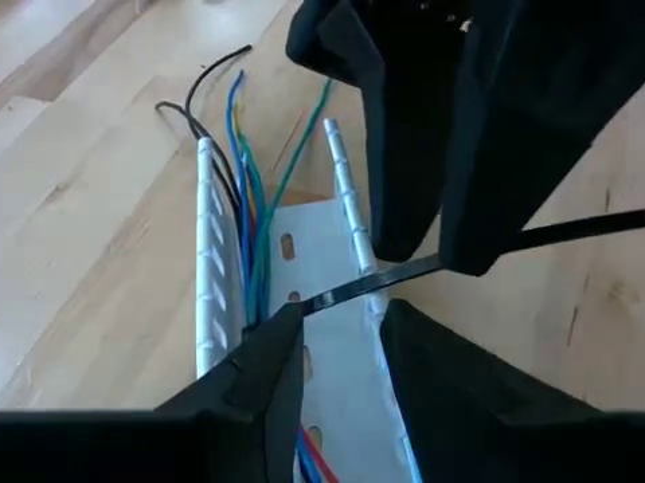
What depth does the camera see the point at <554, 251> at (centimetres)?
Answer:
18.4 centimetres
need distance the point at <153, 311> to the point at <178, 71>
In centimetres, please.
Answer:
16.2 centimetres
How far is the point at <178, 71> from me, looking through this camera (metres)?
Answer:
0.264 metres
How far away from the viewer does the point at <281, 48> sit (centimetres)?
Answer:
27.3 centimetres
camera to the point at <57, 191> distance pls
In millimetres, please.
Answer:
214 millimetres
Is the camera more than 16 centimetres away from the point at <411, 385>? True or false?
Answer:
false
